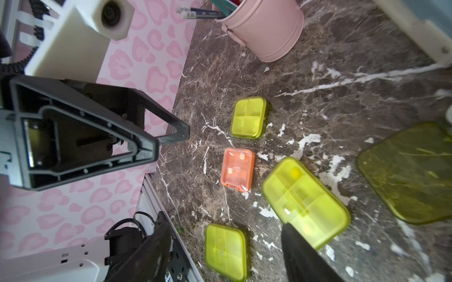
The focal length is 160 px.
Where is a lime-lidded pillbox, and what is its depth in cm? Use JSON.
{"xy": [305, 206], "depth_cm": 19.2}
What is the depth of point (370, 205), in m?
0.17
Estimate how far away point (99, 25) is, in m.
0.12
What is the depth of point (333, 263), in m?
0.18
